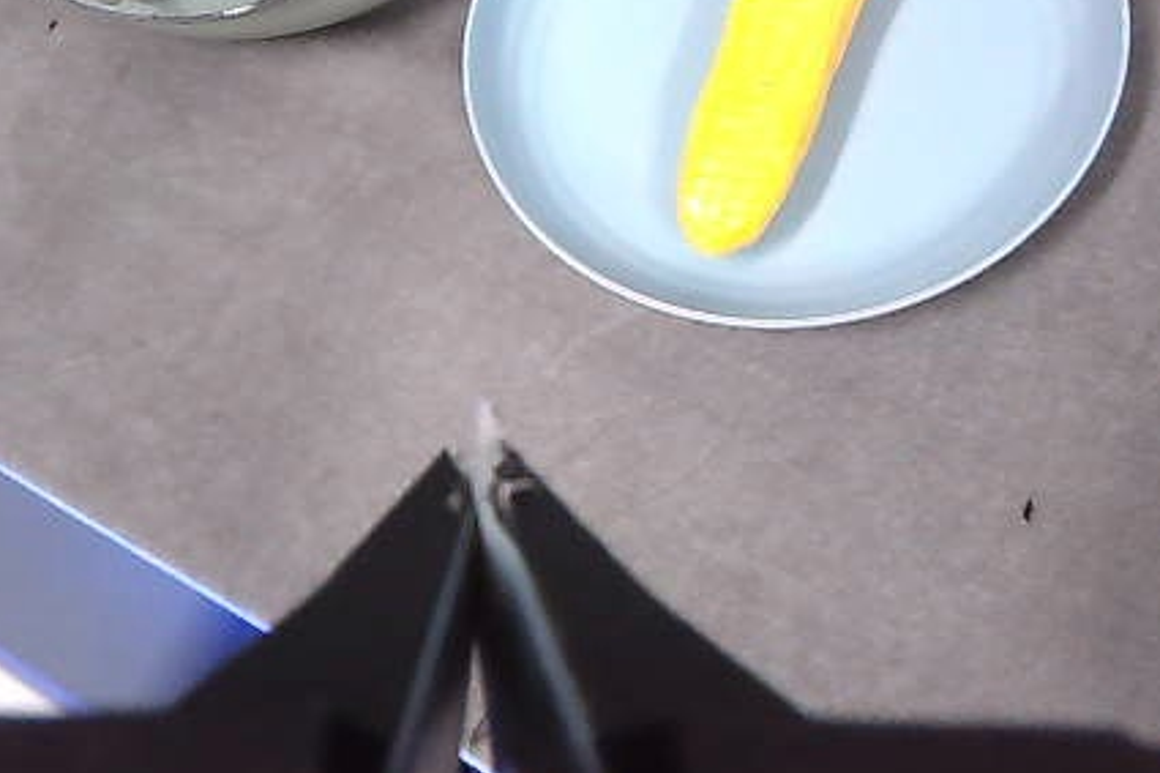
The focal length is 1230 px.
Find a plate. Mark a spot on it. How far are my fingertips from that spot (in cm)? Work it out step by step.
Where the fingertips would meet: pixel (479, 476), depth: about 13.4 cm
Plate: pixel (983, 72), depth: about 38.2 cm
Ahead = object depth - fingertip depth = 38.2 - 13.4 = 24.8 cm
Right of the fingertips: about 15.6 cm
Down from the fingertips: about -7.7 cm
Total distance = sqrt(ahead^2 + right^2 + down^2) = sqrt(24.8^2 + 15.6^2 + (-7.7)^2) = 30.3 cm
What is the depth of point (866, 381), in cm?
35.7
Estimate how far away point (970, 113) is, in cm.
37.8
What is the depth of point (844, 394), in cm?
35.7
